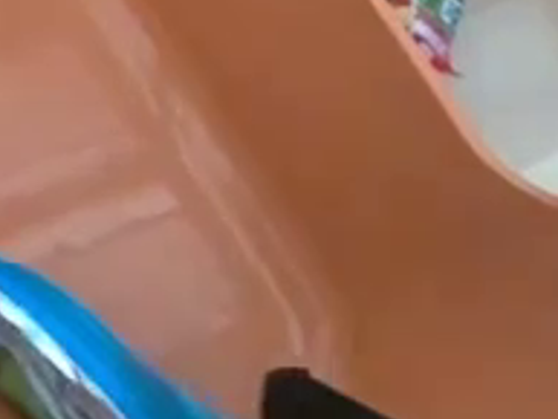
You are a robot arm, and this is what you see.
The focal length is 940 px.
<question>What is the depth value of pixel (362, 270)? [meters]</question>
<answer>about 0.253m</answer>
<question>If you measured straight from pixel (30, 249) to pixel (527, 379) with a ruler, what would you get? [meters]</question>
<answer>about 0.121m</answer>
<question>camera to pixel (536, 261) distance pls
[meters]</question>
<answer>about 0.202m</answer>
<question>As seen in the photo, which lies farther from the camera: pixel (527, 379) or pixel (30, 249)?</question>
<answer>pixel (30, 249)</answer>
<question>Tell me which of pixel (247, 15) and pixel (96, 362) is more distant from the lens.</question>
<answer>pixel (247, 15)</answer>
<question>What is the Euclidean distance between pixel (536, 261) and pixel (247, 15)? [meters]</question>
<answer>about 0.087m</answer>
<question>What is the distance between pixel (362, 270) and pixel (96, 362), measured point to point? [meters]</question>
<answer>about 0.079m</answer>
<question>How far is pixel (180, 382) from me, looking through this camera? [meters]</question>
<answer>about 0.249m</answer>
